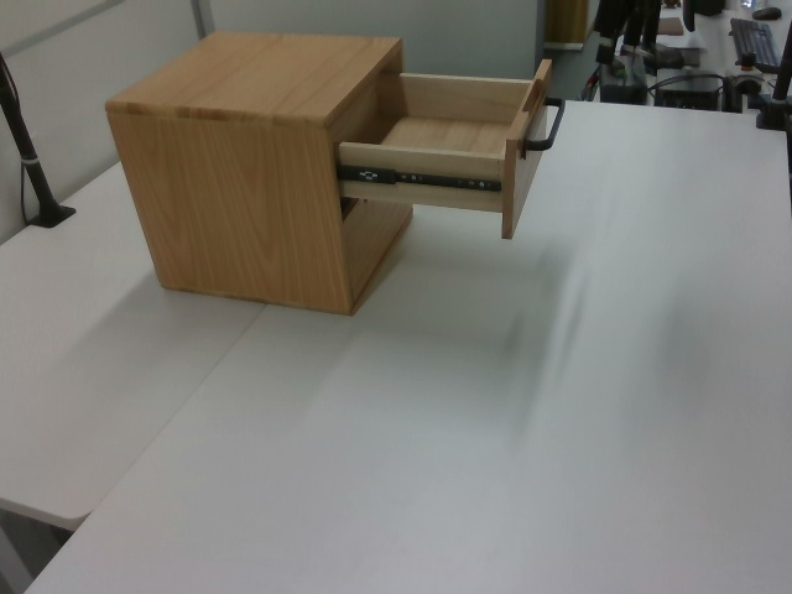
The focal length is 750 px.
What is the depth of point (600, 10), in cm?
94.9
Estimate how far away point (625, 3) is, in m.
0.966
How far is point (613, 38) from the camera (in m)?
0.980
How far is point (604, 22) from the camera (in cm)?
97.5
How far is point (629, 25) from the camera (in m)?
1.052
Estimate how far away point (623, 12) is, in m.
0.966
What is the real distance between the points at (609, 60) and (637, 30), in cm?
9.4
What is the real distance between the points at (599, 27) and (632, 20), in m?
0.119
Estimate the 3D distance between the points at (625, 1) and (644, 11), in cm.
7.7
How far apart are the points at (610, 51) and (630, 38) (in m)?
0.094
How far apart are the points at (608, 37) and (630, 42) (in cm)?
10.6
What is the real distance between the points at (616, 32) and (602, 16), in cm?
2.9
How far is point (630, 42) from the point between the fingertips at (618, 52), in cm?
4.4
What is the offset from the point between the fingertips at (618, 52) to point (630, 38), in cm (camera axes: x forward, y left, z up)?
2.5, -2.5, 2.7
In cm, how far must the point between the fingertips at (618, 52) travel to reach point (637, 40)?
4.5
